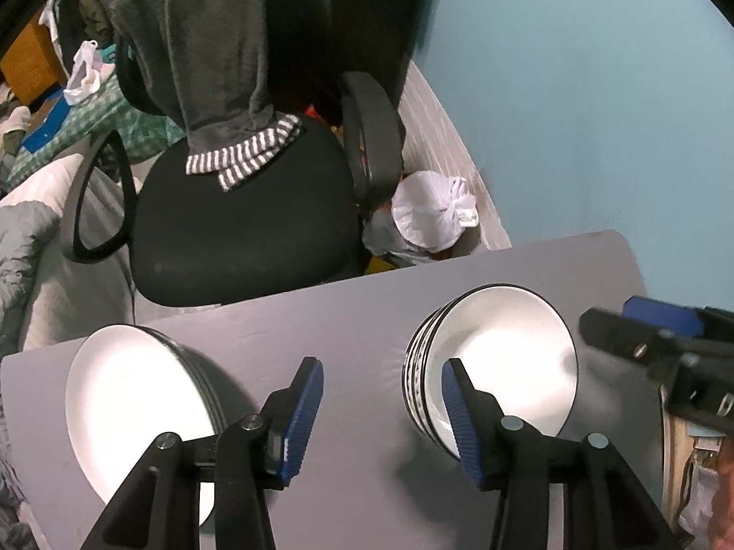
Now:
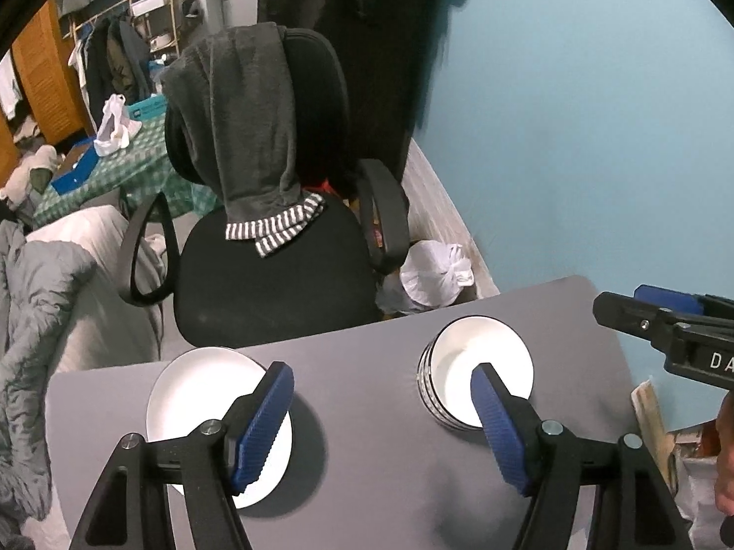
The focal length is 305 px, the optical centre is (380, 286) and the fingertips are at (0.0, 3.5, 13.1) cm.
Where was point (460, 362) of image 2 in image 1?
[472, 342]
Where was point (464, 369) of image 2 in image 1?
[474, 352]
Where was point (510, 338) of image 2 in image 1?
[543, 313]
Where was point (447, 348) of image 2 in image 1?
[458, 325]
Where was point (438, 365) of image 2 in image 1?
[441, 345]
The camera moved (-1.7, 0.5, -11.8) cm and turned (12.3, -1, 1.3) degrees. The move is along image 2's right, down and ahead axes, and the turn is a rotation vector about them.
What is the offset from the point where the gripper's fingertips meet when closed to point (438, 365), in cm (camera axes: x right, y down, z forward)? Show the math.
In image 1: (441, 345)
Lens distortion: small
Without the rotation = (441, 345) rotated by (-12.3, 1, -1.3) degrees = (453, 416)
Shift in y = 416 − 365 = 51 px
Pixels from centre = 416 − 286 = 130 px
Depth = (focal length × move down − pixels from centre × move ahead) / shift = (305 × 0.5 − 130 × (-11.8)) / 51 = (152.5 − (-1534)) / 51 = 1686.5 / 51 = 33.1 cm
Right of the camera ≈ 6.5 cm
Down from the camera ≈ 9.0 cm
From the fingertips = (right, down, depth) − fingertips = (6.5, 9.0, 33.1) − (0.0, 3.5, 13.1) = (6.5, 5.5, 20.0) cm
Between the fingers? no
